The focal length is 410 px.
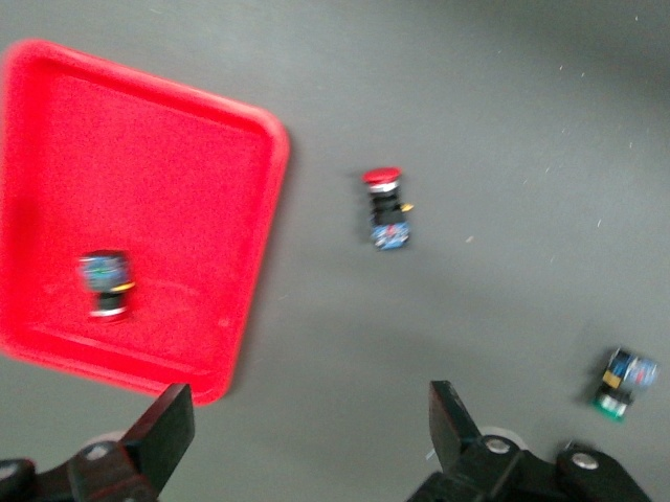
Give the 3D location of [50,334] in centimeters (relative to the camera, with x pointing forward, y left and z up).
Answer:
(46.1, 33.0, -9.0)

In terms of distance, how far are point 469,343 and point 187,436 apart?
1.224ft

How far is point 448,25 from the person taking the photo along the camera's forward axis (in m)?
0.372

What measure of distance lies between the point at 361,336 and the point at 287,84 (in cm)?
27.5

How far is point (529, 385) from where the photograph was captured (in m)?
0.471

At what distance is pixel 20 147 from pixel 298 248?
0.945ft

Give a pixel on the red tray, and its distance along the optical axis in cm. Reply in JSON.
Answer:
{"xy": [157, 146], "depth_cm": 40.4}

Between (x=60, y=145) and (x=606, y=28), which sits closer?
(x=606, y=28)

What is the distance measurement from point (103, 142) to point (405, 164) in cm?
30.4

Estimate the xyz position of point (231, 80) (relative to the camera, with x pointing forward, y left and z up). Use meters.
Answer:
(0.386, 0.102, 0.168)

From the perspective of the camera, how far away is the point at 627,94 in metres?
0.386

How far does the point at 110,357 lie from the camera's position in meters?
0.464

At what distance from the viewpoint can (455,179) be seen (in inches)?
16.15

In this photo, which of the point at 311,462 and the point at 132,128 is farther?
the point at 311,462

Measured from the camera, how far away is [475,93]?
388 mm

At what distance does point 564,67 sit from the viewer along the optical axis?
0.380 metres

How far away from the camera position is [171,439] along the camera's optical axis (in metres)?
0.132

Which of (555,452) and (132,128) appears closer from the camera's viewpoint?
(132,128)
